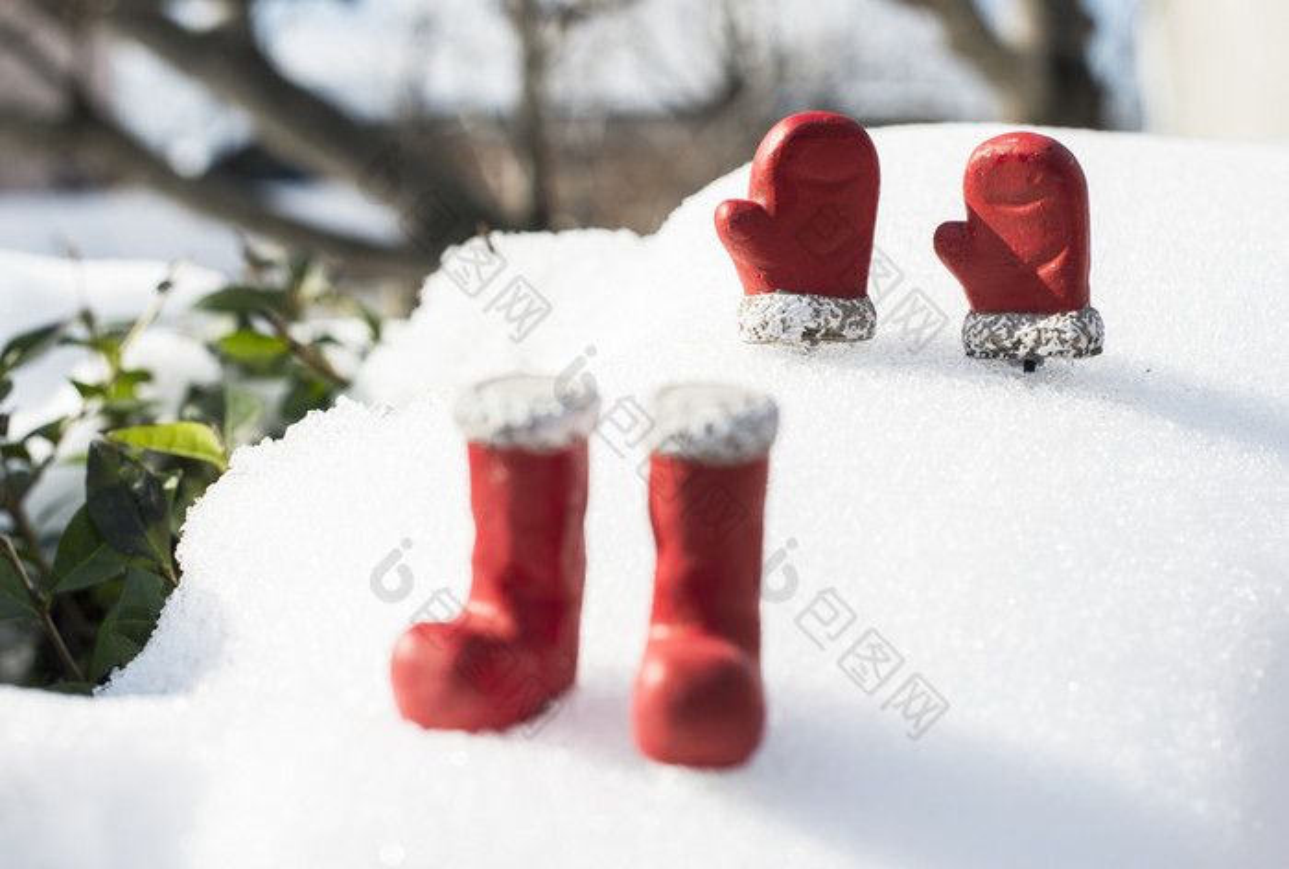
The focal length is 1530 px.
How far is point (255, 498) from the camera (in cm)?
34.3
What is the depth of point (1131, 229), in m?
0.414
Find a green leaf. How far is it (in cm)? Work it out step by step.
Pixel: (127, 503)
Opposite edges: (92, 444), (164, 566)
Apparent span = √((164 - 92)² + (566 - 444)²) = 142 px
Actual span ≈ 3.3 cm
Distance from the camera = focal length · actual span / apparent span = 1530 · 3.3 / 142 = 35.6 cm
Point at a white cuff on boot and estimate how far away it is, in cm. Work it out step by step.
Pixel: (527, 413)
Opposite edges: (457, 411), (597, 417)
Apparent span = √((597 - 457)² + (417 - 411)²) = 140 px
Actual span ≈ 2.5 cm
Distance from the camera = focal length · actual span / apparent span = 1530 · 2.5 / 140 = 27.3 cm
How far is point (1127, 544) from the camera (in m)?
0.307
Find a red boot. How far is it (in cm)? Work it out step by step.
Pixel: (706, 579)
Opposite edges: (695, 763), (717, 387)
Apparent span = √((717 - 695)² + (763 - 387)²) = 377 px
Actual span ≈ 6.7 cm
Distance from the camera = focal length · actual span / apparent span = 1530 · 6.7 / 377 = 27.2 cm
